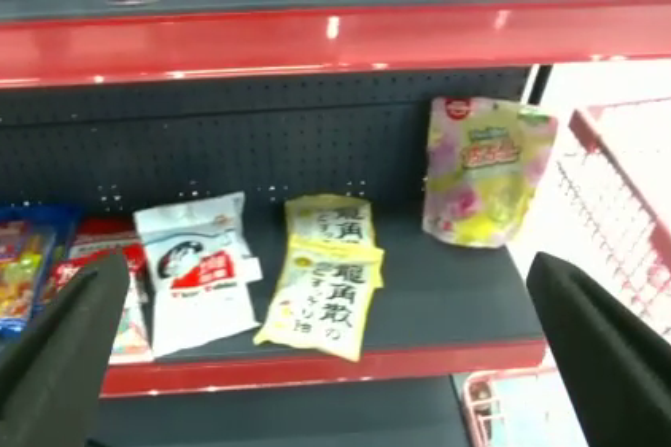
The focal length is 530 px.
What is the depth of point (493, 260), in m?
0.775
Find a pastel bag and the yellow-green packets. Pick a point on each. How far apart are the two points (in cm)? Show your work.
Pastel bag: at (490, 167), depth: about 72.3 cm
Yellow-green packets: at (326, 287), depth: about 70.5 cm
Offset in the image plane: about 28.1 cm
Depth offset = 72.3 - 70.5 = 1.8 cm
Straight-line distance = sqrt(offset in the image plane^2 + depth offset^2) = sqrt(28.1^2 + 1.8^2) = 28.2 cm
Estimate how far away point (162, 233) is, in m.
0.742
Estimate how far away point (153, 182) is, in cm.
81.1
